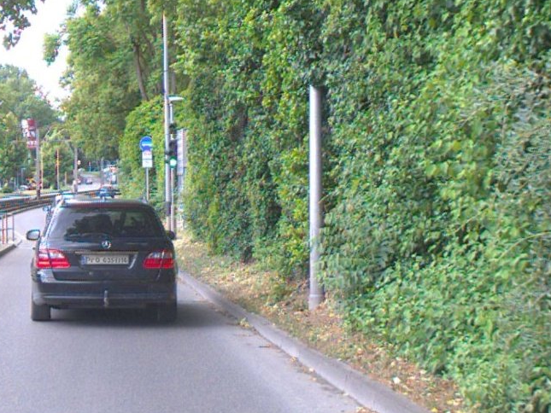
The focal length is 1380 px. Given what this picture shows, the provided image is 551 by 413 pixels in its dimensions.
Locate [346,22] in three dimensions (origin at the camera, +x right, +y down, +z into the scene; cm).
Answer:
(67, -169, 1339)

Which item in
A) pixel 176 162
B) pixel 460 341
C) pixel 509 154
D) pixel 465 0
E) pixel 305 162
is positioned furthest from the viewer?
pixel 176 162

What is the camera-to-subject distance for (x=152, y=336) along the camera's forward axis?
49.2 feet

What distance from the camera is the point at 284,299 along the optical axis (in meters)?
17.6

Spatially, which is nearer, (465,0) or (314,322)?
(465,0)

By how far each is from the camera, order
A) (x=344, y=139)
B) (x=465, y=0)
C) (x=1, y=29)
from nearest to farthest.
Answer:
(x=465, y=0)
(x=344, y=139)
(x=1, y=29)

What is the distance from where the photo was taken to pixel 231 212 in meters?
26.1

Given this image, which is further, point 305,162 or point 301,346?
point 305,162

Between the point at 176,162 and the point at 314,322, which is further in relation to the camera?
the point at 176,162

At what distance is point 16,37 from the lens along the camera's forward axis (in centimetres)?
2663

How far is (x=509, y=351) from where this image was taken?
7.86m

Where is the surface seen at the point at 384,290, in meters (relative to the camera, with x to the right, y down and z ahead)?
(0.93, 0.69, 12.00)

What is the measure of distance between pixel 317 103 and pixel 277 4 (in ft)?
7.48

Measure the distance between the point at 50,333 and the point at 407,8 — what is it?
608cm

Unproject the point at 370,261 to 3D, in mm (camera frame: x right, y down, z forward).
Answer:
(885, 494, 13195)

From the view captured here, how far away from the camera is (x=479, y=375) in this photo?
8.68 metres

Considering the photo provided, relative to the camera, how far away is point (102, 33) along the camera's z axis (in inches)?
2777

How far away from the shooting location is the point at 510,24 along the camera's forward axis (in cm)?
796

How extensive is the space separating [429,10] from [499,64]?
2.66m

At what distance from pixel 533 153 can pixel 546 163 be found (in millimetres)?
147

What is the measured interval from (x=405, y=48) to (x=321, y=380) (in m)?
2.80

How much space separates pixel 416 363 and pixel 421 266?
1.70 meters

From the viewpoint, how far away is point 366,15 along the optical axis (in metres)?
12.9
